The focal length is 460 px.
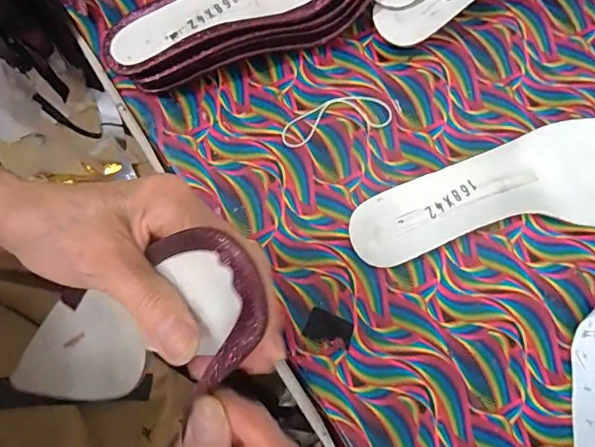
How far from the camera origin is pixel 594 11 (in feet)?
1.320

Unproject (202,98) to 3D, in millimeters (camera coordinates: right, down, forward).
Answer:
(-78, -103, 379)

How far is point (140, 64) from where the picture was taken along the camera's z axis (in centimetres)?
35.0

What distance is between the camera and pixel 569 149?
35.0 centimetres

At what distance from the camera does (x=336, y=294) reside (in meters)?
0.343

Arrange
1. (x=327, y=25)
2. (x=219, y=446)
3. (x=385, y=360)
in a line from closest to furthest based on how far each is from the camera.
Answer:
(x=219, y=446)
(x=385, y=360)
(x=327, y=25)

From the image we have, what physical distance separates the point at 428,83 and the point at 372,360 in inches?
8.99

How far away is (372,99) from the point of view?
1.244 feet

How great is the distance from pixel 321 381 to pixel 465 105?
0.817 ft

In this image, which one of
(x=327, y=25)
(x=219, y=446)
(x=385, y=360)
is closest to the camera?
(x=219, y=446)

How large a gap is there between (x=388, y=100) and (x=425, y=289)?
0.514 feet

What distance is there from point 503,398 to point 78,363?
0.298m

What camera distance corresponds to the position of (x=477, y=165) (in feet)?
1.149

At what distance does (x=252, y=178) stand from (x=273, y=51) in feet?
0.366

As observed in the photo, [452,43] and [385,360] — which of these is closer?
[385,360]

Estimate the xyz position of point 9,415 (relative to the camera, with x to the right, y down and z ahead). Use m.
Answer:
(-0.213, 0.142, 0.339)

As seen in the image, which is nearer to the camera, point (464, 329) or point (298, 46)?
point (464, 329)

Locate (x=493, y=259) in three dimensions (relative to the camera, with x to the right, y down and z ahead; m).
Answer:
(0.149, 0.028, 0.349)

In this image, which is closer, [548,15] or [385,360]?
[385,360]

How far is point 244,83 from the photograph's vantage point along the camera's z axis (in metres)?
0.383

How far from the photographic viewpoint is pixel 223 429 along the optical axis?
20.3 centimetres

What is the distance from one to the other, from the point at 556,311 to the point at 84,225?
322 millimetres

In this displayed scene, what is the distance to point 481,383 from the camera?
329 mm
